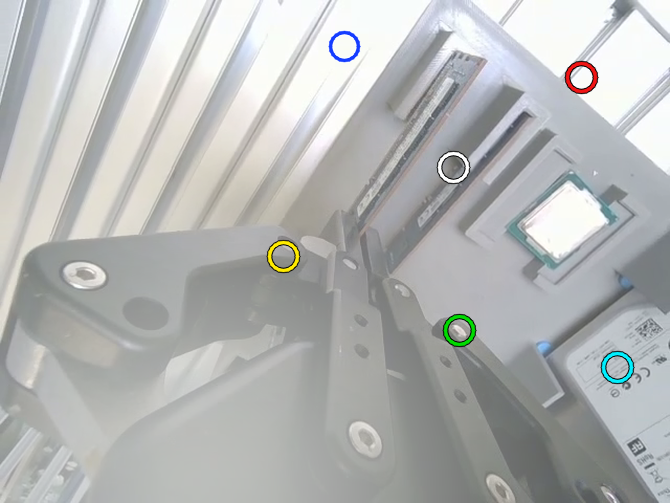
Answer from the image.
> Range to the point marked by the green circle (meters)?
0.123 meters
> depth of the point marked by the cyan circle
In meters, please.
0.203 meters
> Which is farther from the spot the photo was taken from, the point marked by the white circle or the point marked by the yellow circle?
the point marked by the white circle
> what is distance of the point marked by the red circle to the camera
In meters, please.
0.181 meters
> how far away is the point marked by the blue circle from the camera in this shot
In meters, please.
0.176 meters
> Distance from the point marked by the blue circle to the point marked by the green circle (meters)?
0.127 meters
